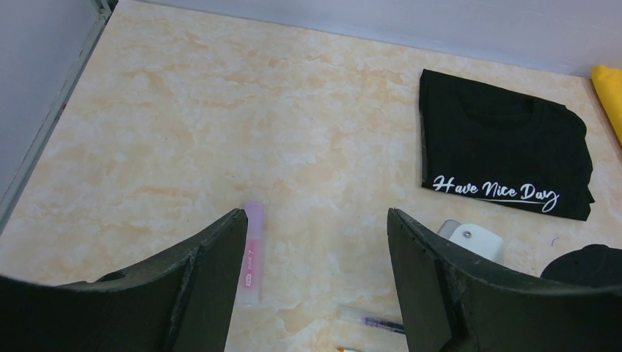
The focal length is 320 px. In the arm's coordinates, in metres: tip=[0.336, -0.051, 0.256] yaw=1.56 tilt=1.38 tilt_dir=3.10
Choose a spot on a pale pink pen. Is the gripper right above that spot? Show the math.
Pale pink pen: pixel (252, 253)
Spot straight below the gripper: (286, 294)
Offset right in the picture ≈ -0.040 m
Offset up in the picture ≈ 0.042 m
Picture right, in the arm's axes = (cos(yaw), sin(yaw)) = (cos(1.56), sin(1.56)) = (0.011, 1.000)
Picture up, in the arm's axes = (-sin(yaw), cos(yaw)) = (-1.000, 0.011)
Move = offset right × picture right + offset up × picture up = -0.040 × (0.011, 1.000) + 0.042 × (-1.000, 0.011) = (-0.042, -0.040) m
New position = tip + move = (0.336, -0.051) + (-0.042, -0.040) = (0.294, -0.091) m
Length of the move = √((-0.042)² + (-0.040)²) = 0.058 m
Lined up (within 0.02 m)? 0.058 ≥ 0.02, so no
